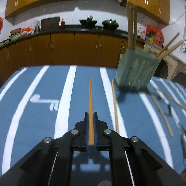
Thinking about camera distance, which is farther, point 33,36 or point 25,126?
point 33,36

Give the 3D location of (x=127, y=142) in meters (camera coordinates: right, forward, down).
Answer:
(0.032, 0.068, 0.047)

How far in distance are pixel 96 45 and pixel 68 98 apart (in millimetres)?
1240

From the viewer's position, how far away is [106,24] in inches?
45.13

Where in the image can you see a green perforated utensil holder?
[135,70]

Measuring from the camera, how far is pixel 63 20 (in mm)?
1217

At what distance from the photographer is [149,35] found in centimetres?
138.1

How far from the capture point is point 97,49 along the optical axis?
127.0 cm

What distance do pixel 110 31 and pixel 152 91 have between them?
53.81 inches

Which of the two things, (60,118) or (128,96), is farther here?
(128,96)

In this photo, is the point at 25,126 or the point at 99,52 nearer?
the point at 25,126

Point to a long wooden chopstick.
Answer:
[90, 97]

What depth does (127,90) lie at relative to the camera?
29.3cm

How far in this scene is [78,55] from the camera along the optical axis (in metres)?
1.323

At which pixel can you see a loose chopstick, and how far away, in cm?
[114, 105], 23.6 cm

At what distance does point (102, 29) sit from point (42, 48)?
1024 millimetres

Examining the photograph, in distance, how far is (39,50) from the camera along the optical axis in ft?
3.764

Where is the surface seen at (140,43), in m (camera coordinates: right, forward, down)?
(0.812, 1.166, -0.835)

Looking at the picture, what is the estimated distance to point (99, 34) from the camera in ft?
3.577

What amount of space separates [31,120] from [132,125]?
249mm
